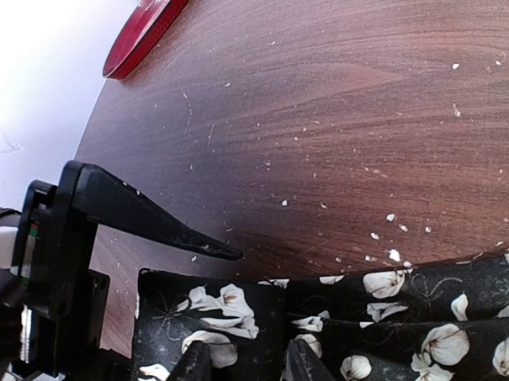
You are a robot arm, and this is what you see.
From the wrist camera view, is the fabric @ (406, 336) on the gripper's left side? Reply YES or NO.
NO.
